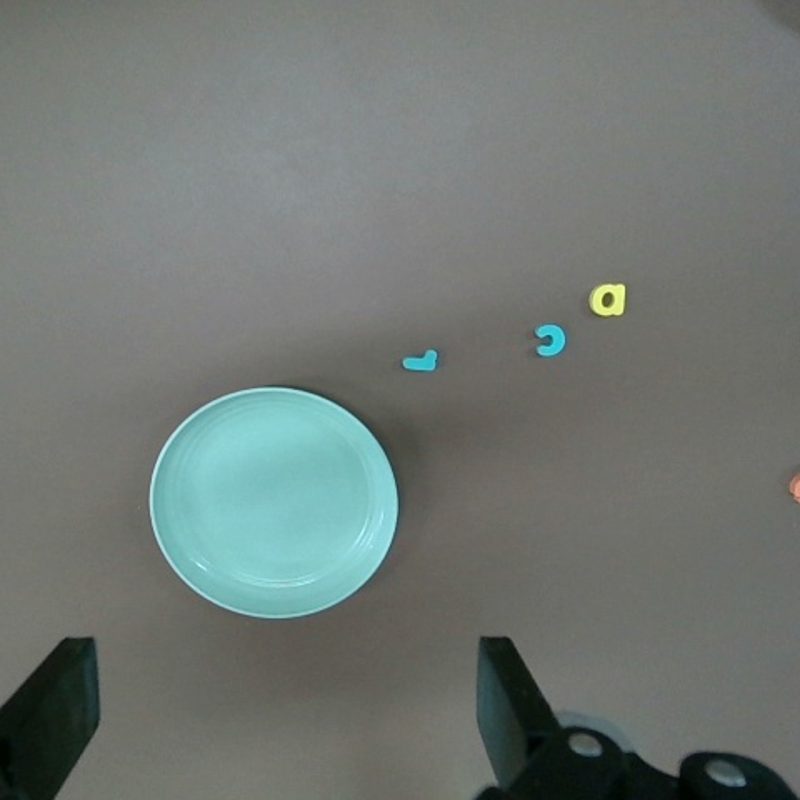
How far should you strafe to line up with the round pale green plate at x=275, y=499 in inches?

1.4 in to the left

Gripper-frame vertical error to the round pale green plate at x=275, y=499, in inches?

1.9 in down

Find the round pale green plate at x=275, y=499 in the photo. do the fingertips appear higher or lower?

Lower

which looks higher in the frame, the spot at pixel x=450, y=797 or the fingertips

The fingertips

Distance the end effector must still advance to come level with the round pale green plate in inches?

Roughly 14.6 in

